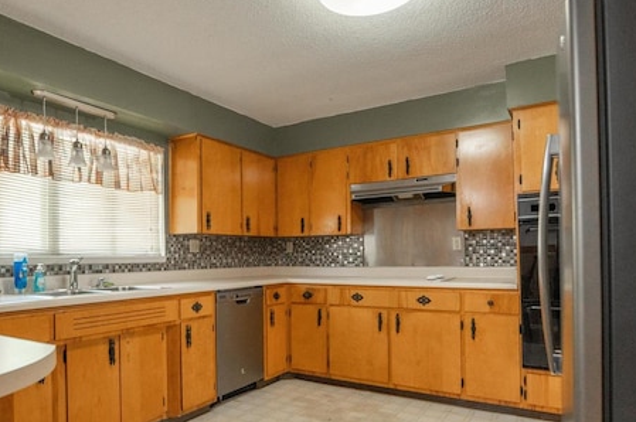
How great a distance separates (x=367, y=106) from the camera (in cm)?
421

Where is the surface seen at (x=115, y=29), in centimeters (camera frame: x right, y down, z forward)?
(-118, -105, 256)

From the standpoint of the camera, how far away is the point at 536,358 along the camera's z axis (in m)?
3.11

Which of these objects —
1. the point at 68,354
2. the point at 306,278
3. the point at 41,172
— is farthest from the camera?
the point at 306,278

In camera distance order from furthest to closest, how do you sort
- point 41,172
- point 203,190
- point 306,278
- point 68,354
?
point 306,278
point 203,190
point 41,172
point 68,354

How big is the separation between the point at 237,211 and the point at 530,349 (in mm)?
2570

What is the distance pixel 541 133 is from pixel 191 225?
8.81 feet

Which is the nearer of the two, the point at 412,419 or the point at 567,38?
the point at 567,38

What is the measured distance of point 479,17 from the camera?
2.73 metres

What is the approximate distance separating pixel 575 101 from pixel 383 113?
118 inches

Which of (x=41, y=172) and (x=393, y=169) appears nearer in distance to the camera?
(x=41, y=172)

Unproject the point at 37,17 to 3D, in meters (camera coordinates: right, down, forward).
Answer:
(-1.54, -1.06, 2.38)

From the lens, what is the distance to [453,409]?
329 centimetres

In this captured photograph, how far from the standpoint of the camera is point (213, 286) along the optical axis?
3308 millimetres

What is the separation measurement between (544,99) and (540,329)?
1548mm

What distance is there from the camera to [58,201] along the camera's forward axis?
294 centimetres

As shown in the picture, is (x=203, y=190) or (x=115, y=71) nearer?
(x=115, y=71)

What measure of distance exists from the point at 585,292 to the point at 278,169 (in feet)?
12.4

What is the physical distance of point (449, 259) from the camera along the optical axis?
4.04 metres

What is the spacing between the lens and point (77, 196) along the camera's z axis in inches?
121

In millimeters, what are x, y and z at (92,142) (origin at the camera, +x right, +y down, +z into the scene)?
(-1643, -498, 3127)

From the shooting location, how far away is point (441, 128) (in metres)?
3.88

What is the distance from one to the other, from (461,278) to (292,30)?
2.46 metres
